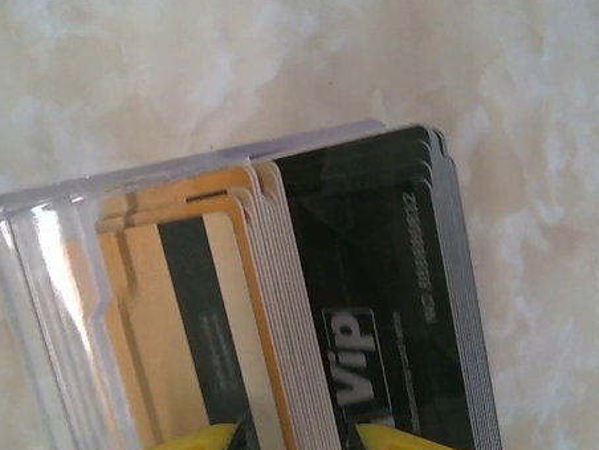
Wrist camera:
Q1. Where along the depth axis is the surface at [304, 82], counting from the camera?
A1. 18.3 cm

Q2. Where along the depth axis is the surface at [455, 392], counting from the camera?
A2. 10.9 cm

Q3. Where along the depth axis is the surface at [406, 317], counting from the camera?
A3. 11.2 cm

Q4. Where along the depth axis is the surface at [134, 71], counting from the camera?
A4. 15.4 cm

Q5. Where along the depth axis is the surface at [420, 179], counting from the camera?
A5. 10.4 cm

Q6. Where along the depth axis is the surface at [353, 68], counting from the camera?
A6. 19.3 cm

